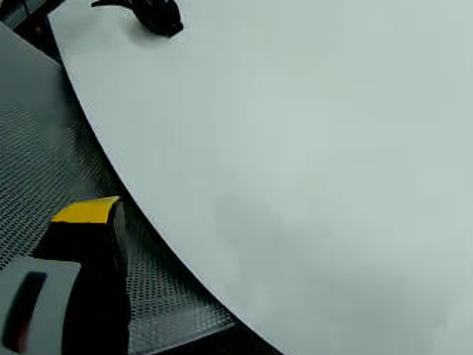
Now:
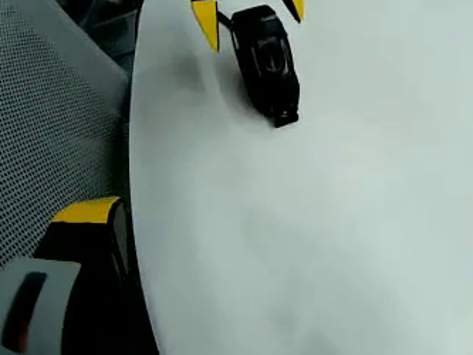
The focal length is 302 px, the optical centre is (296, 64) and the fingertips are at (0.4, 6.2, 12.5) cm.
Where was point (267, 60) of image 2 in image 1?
out of view
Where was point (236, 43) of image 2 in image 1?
out of view
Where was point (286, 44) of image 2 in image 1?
out of view
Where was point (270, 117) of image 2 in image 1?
[166, 34]
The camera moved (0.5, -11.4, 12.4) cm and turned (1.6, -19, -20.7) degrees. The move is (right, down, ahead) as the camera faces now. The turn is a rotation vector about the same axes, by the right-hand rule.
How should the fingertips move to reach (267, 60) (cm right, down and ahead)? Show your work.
Same point in image 1: out of view, so can't triangulate
Depth ≈ 25.5 cm
Right of the camera = (x - centre x) · depth / focal length = (267 - 296) · 25.5 / 302 = -2.4 cm
Down from the camera = (y - centre y) · depth / focal length = (60 - 64) · 25.5 / 302 = -0.3 cm
Offset = (right, down, depth) - fingertips = (-2.4, -0.3, 25.5) - (0.4, 6.2, 12.5) = (-2.8, -6.5, 13.0) cm
If I closed now, would that point be between the fingertips? no
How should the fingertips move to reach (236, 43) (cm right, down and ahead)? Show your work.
Same point in image 1: out of view, so can't triangulate
Depth ≈ 27.3 cm
Right of the camera = (x - centre x) · depth / focal length = (236 - 296) · 27.3 / 302 = -5.4 cm
Down from the camera = (y - centre y) · depth / focal length = (43 - 64) · 27.3 / 302 = -1.9 cm
Offset = (right, down, depth) - fingertips = (-5.4, -1.9, 27.3) - (0.4, 6.2, 12.5) = (-5.8, -8.1, 14.8) cm
If I closed now, would that point be between the fingertips? no
